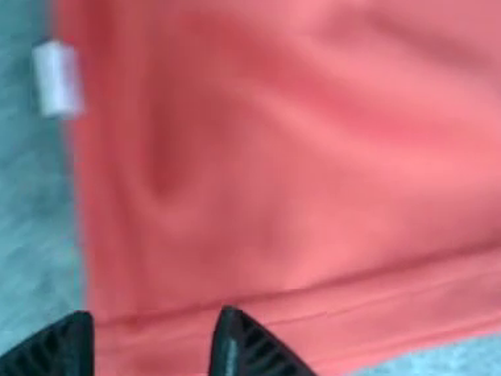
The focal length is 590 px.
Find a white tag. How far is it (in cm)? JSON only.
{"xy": [53, 78], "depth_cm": 15.0}
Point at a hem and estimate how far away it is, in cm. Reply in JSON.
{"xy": [158, 337], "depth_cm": 14.7}
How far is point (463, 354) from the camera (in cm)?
15.7
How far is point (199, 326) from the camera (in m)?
0.147
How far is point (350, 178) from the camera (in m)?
0.147
